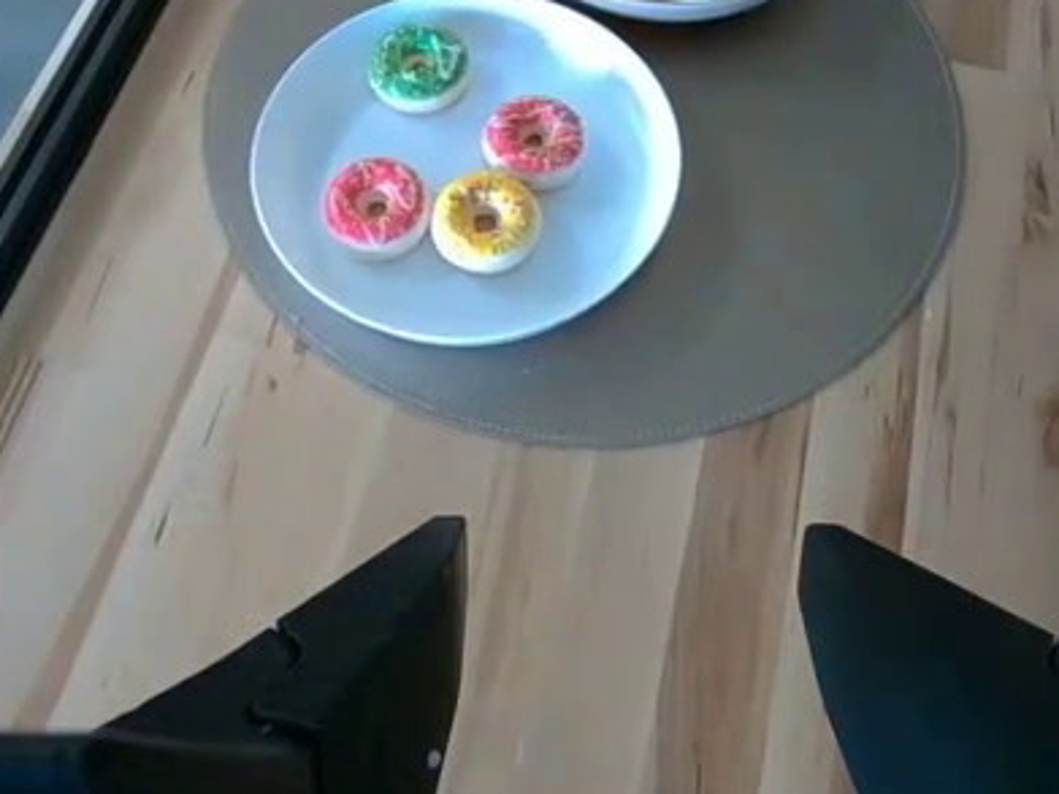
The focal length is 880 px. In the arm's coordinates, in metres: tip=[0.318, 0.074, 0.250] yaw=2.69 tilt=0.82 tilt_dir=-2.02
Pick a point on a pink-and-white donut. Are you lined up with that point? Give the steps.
Pink-and-white donut: at (532, 134)
Going straight down, the gripper lands at: (597, 769)
Gap right in the picture ≈ -0.030 m
Gap up in the picture ≈ 0.280 m
Picture right, in the arm's axes = (cos(yaw), sin(yaw)) = (cos(2.69), sin(2.69)) = (-0.900, 0.436)
Picture up, in the arm's axes = (-sin(yaw), cos(yaw)) = (-0.436, -0.900)
Move = gap right * picture right + gap up * picture up = -0.030 * (-0.900, 0.436) + 0.280 * (-0.436, -0.900) = (-0.095, -0.265) m
Goal = tip + move = (0.318, 0.074) + (-0.095, -0.265) = (0.223, -0.191) m
Distance to move = sqrt((-0.095)^2 + (-0.265)^2) = 0.282 m
Lined up (within 0.02 m)? 0.282 >= 0.02, so no
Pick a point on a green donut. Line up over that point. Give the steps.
Green donut: at (418, 66)
Going straight down, the gripper lands at: (597, 769)
Gap right in the picture ≈ -0.088 m
Gap up in the picture ≈ 0.321 m
Picture right, in the arm's axes = (cos(yaw), sin(yaw)) = (cos(2.69), sin(2.69)) = (-0.900, 0.436)
Picture up, in the arm's axes = (-sin(yaw), cos(yaw)) = (-0.436, -0.900)
Move = gap right * picture right + gap up * picture up = -0.088 * (-0.900, 0.436) + 0.321 * (-0.436, -0.900) = (-0.061, -0.327) m
Goal = tip + move = (0.318, 0.074) + (-0.061, -0.327) = (0.257, -0.253) m
Distance to move = sqrt((-0.061)^2 + (-0.327)^2) = 0.333 m
Lined up to begin with (within 0.02 m)? 0.333 >= 0.02, so no
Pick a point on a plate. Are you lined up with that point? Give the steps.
Plate: at (545, 52)
Going straight down, the gripper lands at: (597, 769)
Gap right in the picture ≈ -0.025 m
Gap up in the picture ≈ 0.339 m
Picture right, in the arm's axes = (cos(yaw), sin(yaw)) = (cos(2.69), sin(2.69)) = (-0.900, 0.436)
Picture up, in the arm's axes = (-sin(yaw), cos(yaw)) = (-0.436, -0.900)
Move = gap right * picture right + gap up * picture up = -0.025 * (-0.900, 0.436) + 0.339 * (-0.436, -0.900) = (-0.125, -0.316) m
Goal = tip + move = (0.318, 0.074) + (-0.125, -0.316) = (0.193, -0.242) m
Distance to move = sqrt((-0.125)^2 + (-0.316)^2) = 0.340 m
Lined up (within 0.02 m)? 0.340 >= 0.02, so no
